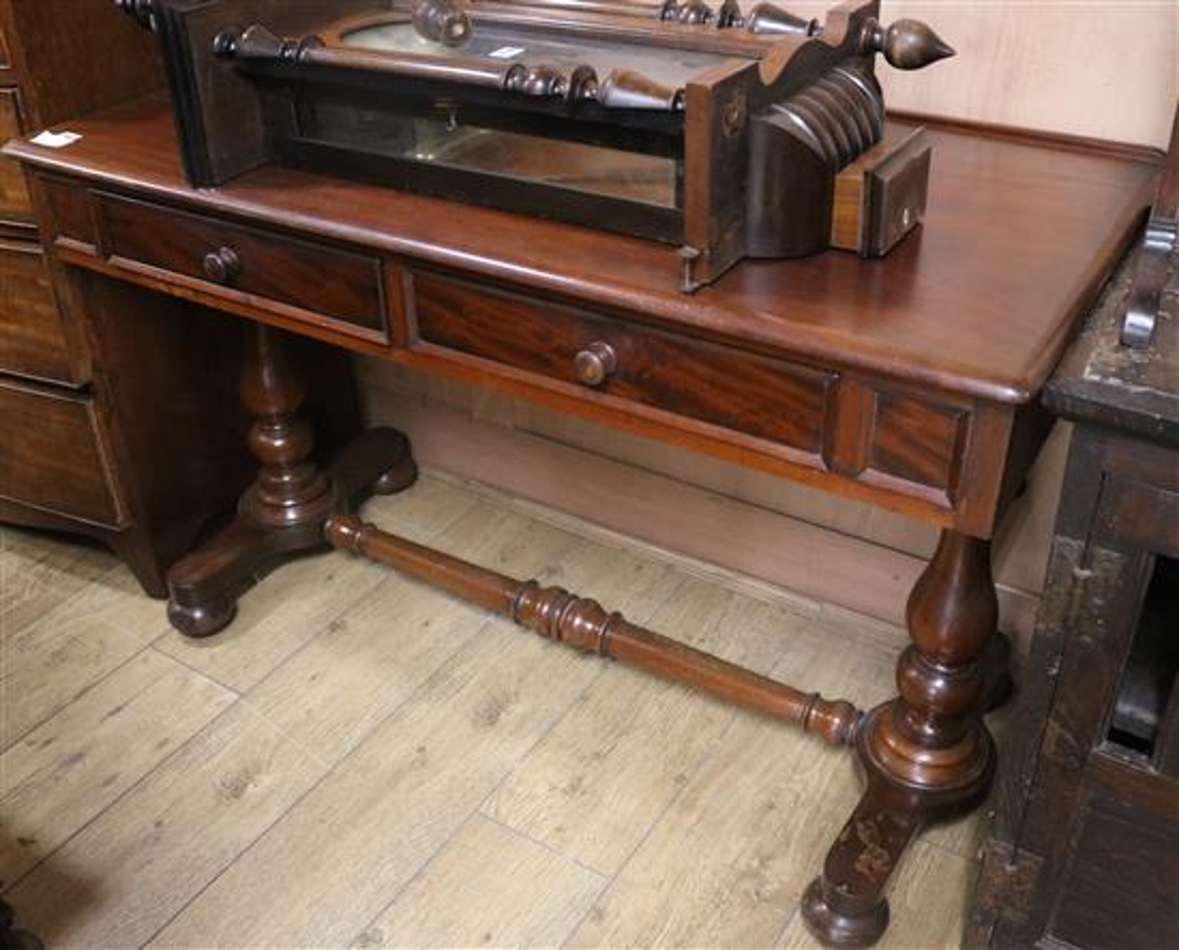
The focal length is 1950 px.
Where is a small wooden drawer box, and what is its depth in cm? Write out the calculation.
Location: (624, 359)
Opposite edges: (414, 303), (822, 414)
Apparent size = √((822 − 414)² + (414 − 303)²) = 423 px
True size ≈ 42.8 cm
Depth = focal length × true size ÷ apparent size = 1950 × 42.8 ÷ 423 = 197.3 cm
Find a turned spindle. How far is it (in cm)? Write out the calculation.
Location: (599, 631)
Opposite edges: (329, 524), (852, 730)
Apparent size = √((852 − 329)² + (730 − 524)²) = 562 px
True size ≈ 71.1 cm
Depth = focal length × true size ÷ apparent size = 1950 × 71.1 ÷ 562 = 246.7 cm
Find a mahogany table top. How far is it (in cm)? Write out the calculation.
Location: (824, 303)
Opposite edges: (9, 149), (1098, 277)
Apparent size = √((1098 − 9)² + (277 − 149)²) = 1096 px
True size ≈ 110.2 cm
Depth = focal length × true size ÷ apparent size = 1950 × 110.2 ÷ 1096 = 196.1 cm
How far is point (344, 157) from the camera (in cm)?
213.6
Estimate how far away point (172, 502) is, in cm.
266.4
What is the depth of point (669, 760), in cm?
240.7
